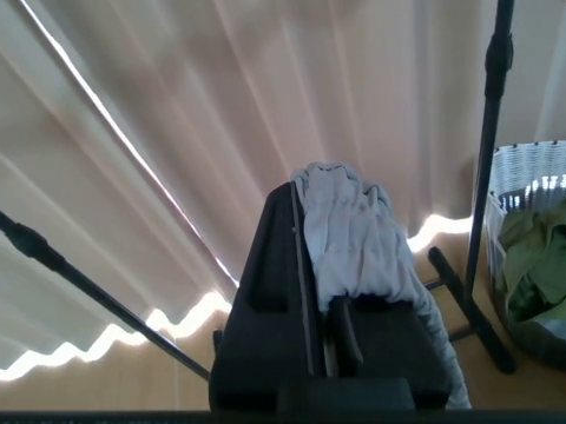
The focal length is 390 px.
At what distance from the camera does pixel x=100, y=68 appear, in centimeters? Tell me briefly. Answer: Somewhere near 68.9 cm.
Who is nearer to the camera, pixel x=482, y=225 or pixel x=465, y=211? Tell me briefly. Answer: Pixel x=482, y=225 is closest.
What's the distance from my viewpoint to pixel x=280, y=68, in centimeters? Tell me briefly. Answer: About 78.2 cm from the camera.
quick check: pixel x=22, y=227 or pixel x=480, y=231 closer to cam? Tell me briefly. Answer: Closer: pixel x=22, y=227
Find the depth of pixel x=52, y=393. (Unit: centimeters) Tell me briefly. Answer: Its depth is about 133.8 cm.
If you stretched a string from pixel x=465, y=211 straight to pixel x=480, y=231, how long would it be, in centimeters? Tell me briefly. Answer: It comes to 45.3 cm.
